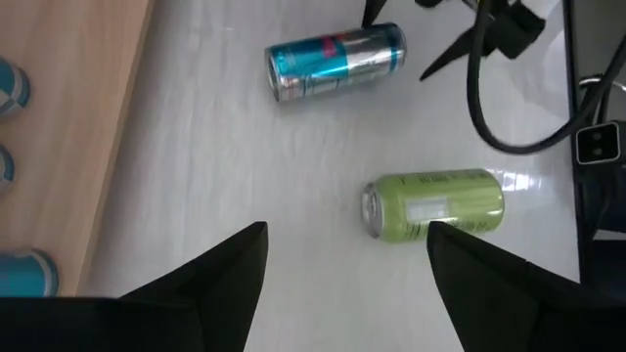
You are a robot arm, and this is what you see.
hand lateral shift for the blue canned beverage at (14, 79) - 232 millimetres left.
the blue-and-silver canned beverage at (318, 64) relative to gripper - 9 millimetres left / 56 millimetres up / 203 millimetres forward.
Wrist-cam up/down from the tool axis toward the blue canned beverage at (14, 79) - Up.
